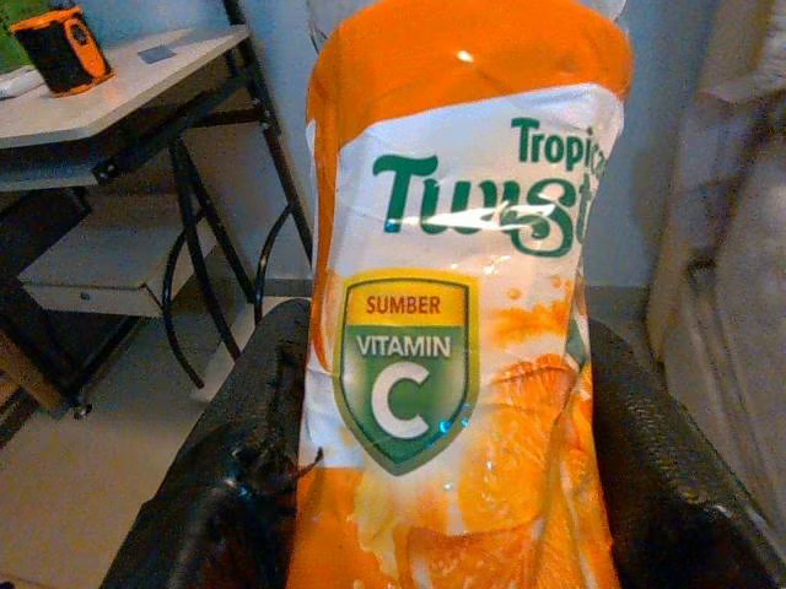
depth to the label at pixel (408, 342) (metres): 0.060
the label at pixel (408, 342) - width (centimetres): 1.7
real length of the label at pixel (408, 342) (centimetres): 2.4
